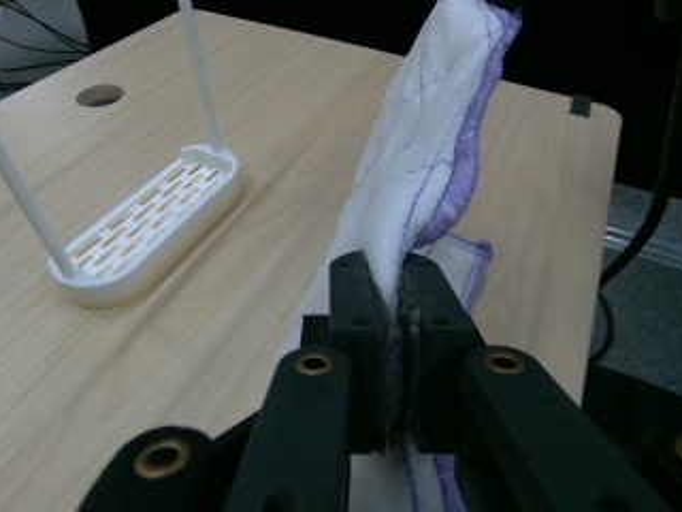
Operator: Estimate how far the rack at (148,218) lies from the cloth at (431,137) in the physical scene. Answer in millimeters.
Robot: 281
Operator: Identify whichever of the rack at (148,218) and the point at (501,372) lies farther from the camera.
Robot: rack at (148,218)
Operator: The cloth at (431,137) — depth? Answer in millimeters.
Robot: 129
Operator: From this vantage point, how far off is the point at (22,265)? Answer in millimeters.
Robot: 331
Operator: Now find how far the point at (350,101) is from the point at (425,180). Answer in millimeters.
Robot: 406
